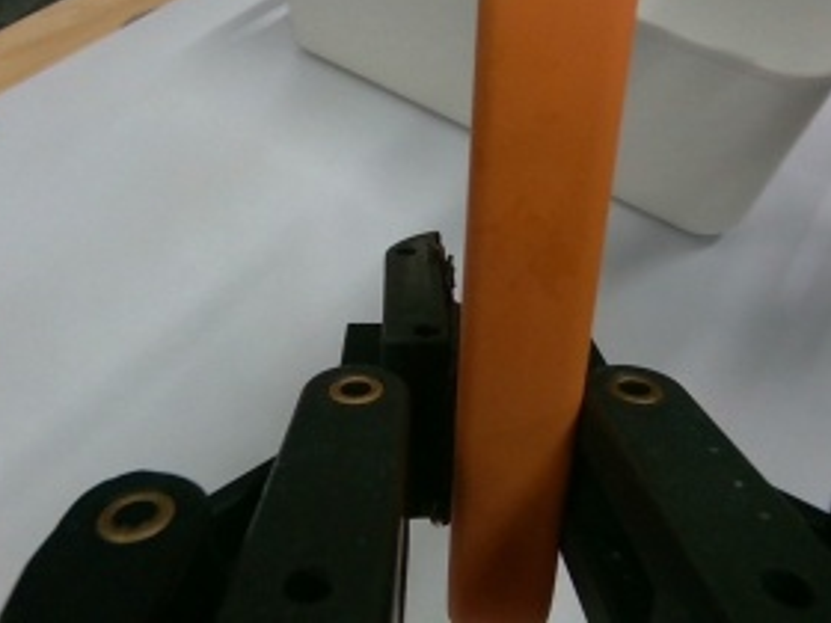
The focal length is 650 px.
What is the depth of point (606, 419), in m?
0.070
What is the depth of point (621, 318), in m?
0.269
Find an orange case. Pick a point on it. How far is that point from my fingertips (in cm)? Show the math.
Where the fingertips would meet: at (452, 310), depth ~ 11.4 cm
Orange case: at (541, 253), depth ~ 6.5 cm
Ahead = object depth - fingertip depth = 6.5 - 11.4 = -4.9 cm
Right of the fingertips ~ 0.5 cm
Down from the fingertips ~ -0.9 cm
Straight-line distance = sqrt(ahead**2 + right**2 + down**2) = sqrt((-4.9)**2 + 0.5**2 + (-0.9)**2) = 5.0 cm
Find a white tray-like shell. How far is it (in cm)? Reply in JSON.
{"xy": [660, 75], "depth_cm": 24.5}
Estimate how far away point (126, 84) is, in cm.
36.6
